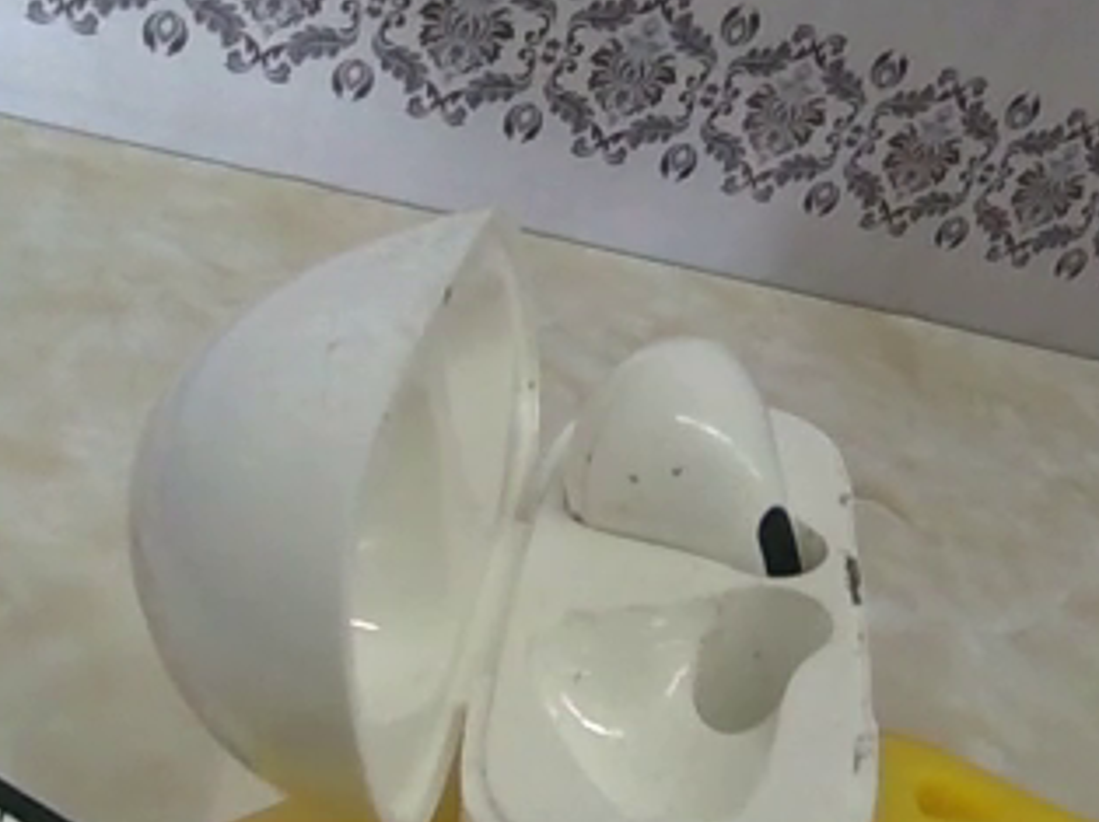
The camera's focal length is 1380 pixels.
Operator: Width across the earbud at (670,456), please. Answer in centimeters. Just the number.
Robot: 1.3
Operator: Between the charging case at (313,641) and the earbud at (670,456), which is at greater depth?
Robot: earbud
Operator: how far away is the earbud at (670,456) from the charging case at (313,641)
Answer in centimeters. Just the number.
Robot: 2.8
